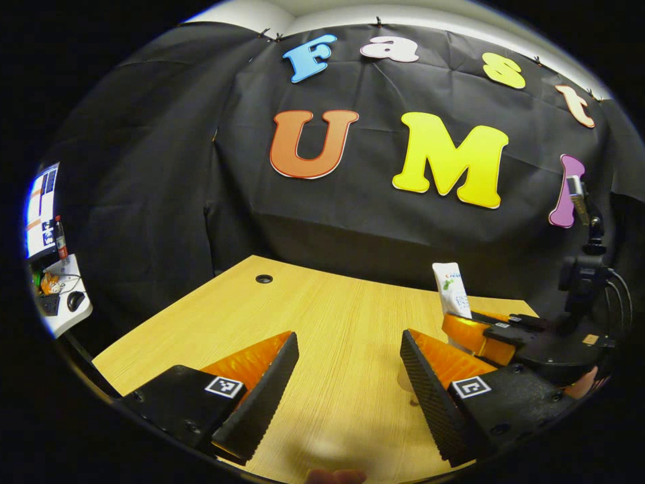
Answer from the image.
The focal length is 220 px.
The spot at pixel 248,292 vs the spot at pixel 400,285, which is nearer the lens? Looks like the spot at pixel 248,292.
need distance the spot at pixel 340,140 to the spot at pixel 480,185 Straight line: 17.6 inches.
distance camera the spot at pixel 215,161 About 25.8 inches.
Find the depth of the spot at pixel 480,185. I'd say 18.7 inches.
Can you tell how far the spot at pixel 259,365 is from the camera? 3.8 inches, roughly.
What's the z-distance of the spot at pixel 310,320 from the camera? 17.3 inches, roughly.
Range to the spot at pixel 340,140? The depth is 23.2 inches.
